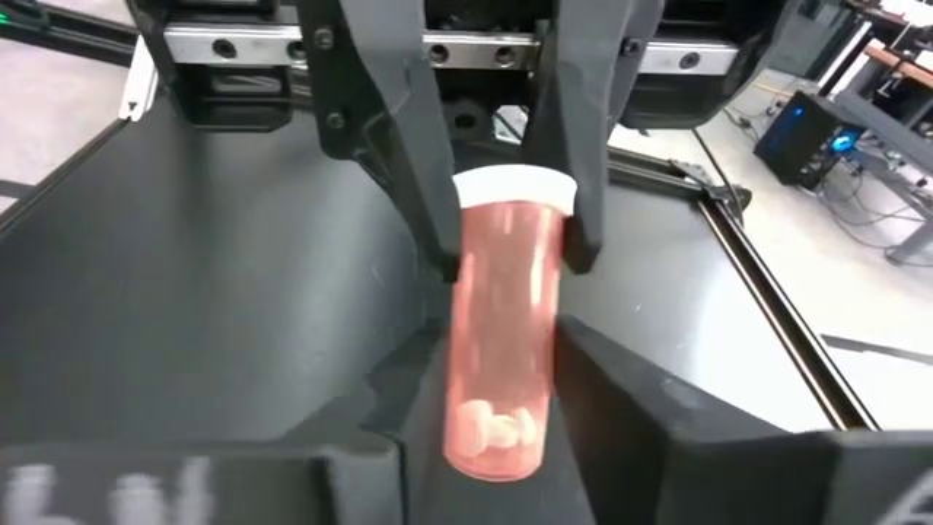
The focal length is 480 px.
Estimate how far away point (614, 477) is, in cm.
7.4
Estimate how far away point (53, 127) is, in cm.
156.2
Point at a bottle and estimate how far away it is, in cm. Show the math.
Pixel: (503, 343)
Edges: (501, 479), (515, 165)
Size in the image = √((515 − 501)² + (479 − 165)²) = 314 px
True size ≈ 6.7 cm
Depth = focal length × true size / size in the image = 480 × 6.7 / 314 = 10.2 cm
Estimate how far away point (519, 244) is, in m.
0.10
